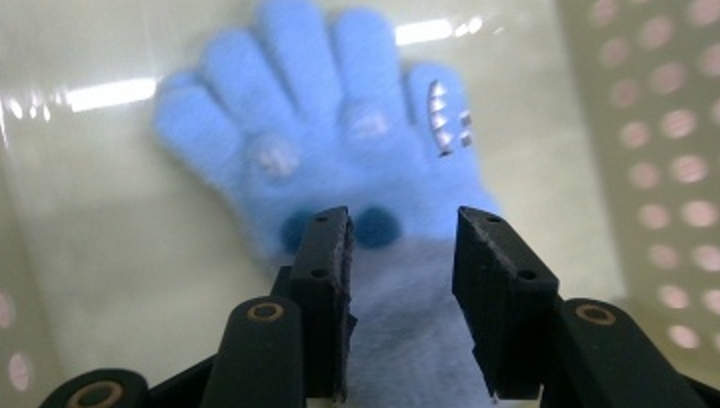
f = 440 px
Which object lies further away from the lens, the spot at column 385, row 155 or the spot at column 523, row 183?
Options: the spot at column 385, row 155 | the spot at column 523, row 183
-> the spot at column 523, row 183
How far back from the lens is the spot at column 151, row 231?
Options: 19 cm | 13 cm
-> 13 cm
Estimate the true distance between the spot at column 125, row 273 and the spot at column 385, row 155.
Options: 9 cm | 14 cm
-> 9 cm
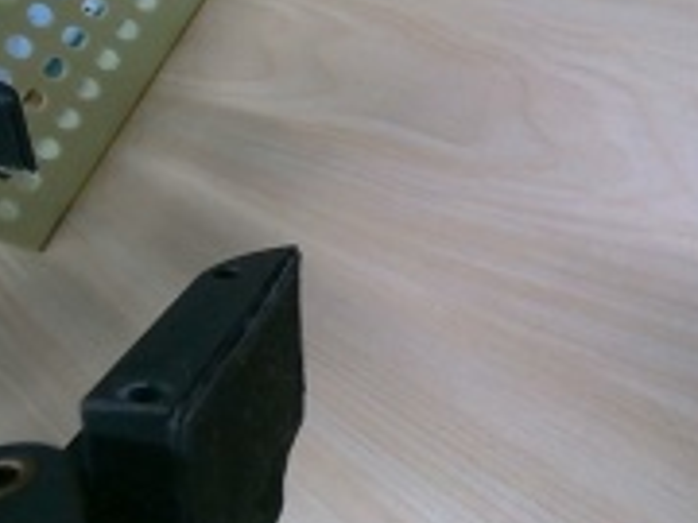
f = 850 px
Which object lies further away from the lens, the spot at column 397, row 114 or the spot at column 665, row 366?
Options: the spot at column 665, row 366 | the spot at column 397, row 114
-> the spot at column 397, row 114
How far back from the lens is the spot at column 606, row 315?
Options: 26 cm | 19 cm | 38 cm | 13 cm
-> 19 cm
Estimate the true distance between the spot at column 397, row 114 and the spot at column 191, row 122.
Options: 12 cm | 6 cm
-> 12 cm
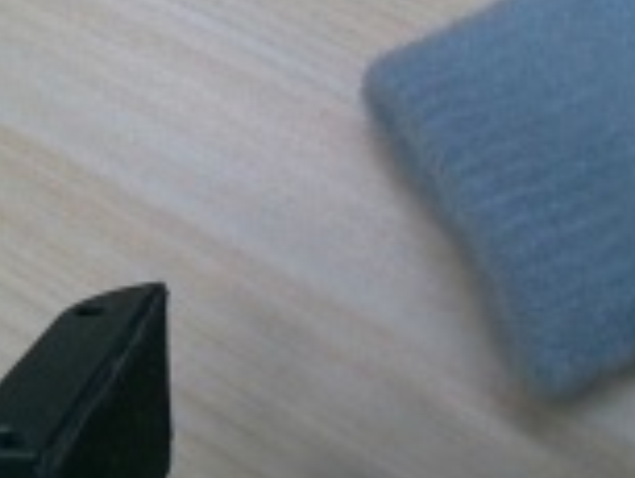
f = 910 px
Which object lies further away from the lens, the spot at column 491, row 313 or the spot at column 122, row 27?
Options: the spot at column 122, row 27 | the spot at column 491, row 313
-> the spot at column 122, row 27
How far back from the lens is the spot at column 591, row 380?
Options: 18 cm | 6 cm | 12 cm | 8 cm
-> 12 cm
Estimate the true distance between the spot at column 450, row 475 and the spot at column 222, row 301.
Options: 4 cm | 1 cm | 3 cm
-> 4 cm
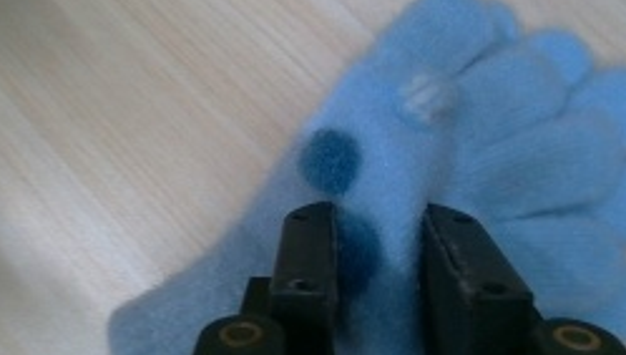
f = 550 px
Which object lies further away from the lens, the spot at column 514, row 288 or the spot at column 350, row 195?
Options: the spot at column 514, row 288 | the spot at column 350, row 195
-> the spot at column 350, row 195
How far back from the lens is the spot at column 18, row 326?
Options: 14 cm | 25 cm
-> 14 cm
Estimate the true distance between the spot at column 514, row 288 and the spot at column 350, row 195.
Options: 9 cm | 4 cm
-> 4 cm
